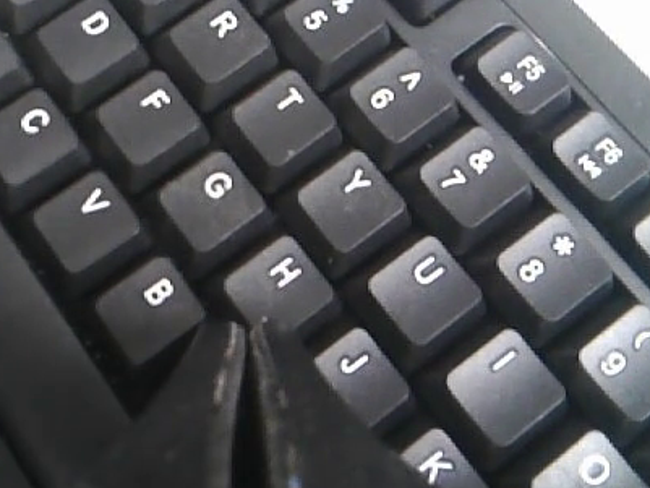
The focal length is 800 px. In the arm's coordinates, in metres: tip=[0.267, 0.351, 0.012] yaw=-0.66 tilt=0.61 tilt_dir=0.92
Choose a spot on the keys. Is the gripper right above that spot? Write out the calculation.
Keys: pixel (205, 85)
Spot straight below the gripper: (245, 421)
Offset right in the image ≈ -0.008 m
Offset up in the image ≈ 0.056 m
Image right, in the arm's axes = (cos(yaw), sin(yaw)) = (cos(-0.66), sin(-0.66)) = (0.790, -0.613)
Image up, in the arm's axes = (-sin(yaw), cos(yaw)) = (0.613, 0.790)
Move = offset right × image right + offset up × image up = -0.008 × (0.790, -0.613) + 0.056 × (0.613, 0.790) = (0.028, 0.049) m
Target = tip + move = (0.267, 0.351) + (0.028, 0.049) = (0.295, 0.400) m
Length of the move = √(0.028² + 0.049²) = 0.056 m
Lined up (within 0.02 m)? 0.056 ≥ 0.02, so no
